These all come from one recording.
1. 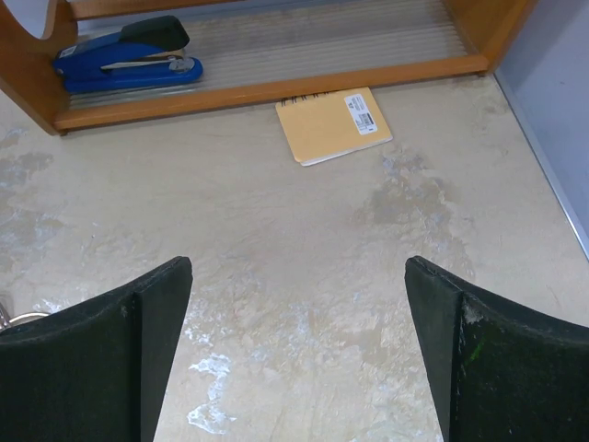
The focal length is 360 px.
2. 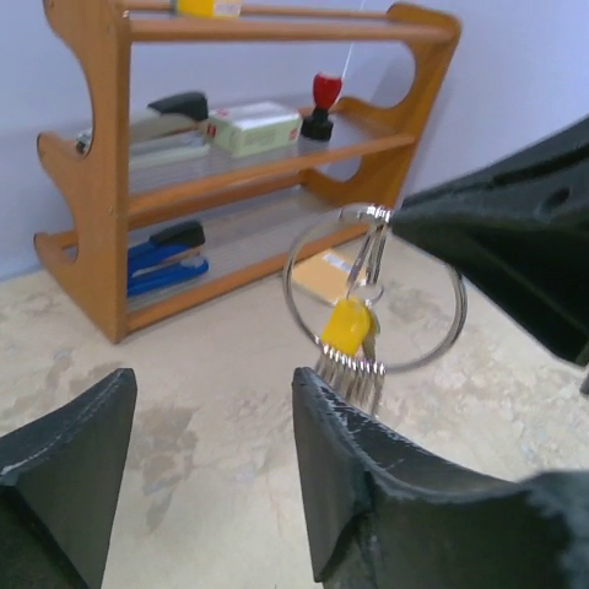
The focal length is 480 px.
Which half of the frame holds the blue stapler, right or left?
left

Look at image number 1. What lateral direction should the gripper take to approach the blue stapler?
left

